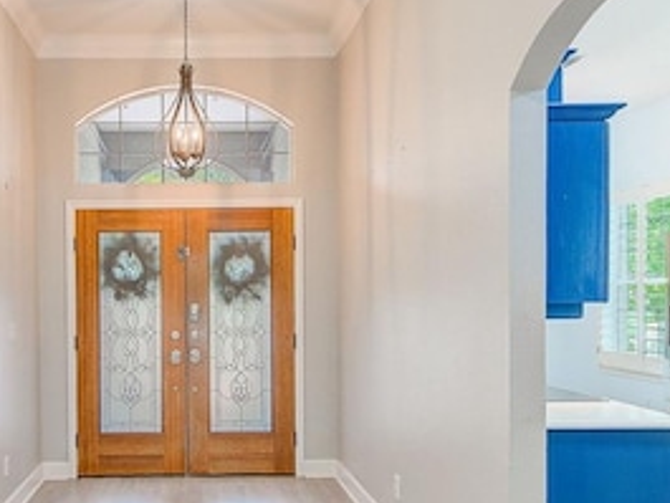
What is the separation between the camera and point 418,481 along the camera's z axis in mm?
4047

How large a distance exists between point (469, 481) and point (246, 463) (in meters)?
3.06

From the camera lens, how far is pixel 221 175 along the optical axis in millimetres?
6212

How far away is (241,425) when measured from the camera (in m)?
6.11

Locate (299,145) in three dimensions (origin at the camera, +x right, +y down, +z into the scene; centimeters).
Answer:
(-29, -79, 622)

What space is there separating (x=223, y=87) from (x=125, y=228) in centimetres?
129

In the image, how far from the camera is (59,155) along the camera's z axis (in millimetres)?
5891

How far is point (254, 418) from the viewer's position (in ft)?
20.1

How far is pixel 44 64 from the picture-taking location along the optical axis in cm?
590

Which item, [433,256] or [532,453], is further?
[433,256]

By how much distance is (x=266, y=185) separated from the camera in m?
6.22

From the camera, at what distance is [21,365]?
16.9 feet

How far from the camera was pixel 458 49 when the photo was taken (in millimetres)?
3540

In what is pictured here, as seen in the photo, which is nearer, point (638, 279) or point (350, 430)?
point (350, 430)

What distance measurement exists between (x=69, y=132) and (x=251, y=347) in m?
2.12

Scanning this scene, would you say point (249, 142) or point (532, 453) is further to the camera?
point (249, 142)

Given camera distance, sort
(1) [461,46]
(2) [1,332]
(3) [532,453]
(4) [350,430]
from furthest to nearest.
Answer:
(4) [350,430] > (2) [1,332] > (1) [461,46] > (3) [532,453]

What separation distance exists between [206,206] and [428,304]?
2.72m

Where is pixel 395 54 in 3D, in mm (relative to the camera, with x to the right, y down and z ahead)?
(287, -1025, 4516)

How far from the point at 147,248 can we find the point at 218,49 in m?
1.57

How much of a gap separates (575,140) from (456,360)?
3.21 feet

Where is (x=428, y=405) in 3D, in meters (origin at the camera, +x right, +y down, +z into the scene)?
(0.42, 0.73, 3.90)

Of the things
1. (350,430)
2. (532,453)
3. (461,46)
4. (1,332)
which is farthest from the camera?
(350,430)
